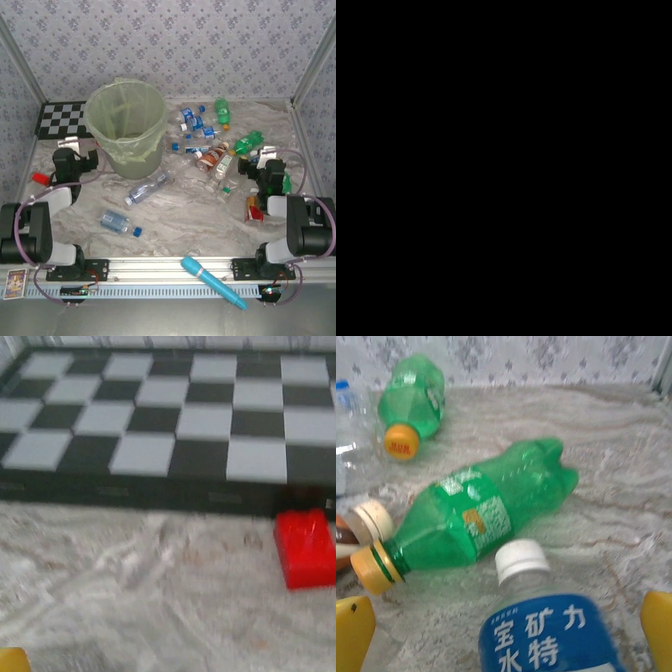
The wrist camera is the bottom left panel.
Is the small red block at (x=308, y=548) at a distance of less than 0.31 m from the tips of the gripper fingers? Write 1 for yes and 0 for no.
1
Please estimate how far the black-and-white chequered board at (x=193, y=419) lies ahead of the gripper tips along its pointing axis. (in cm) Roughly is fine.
21 cm forward.
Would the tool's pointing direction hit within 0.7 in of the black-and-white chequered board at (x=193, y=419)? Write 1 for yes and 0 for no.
0
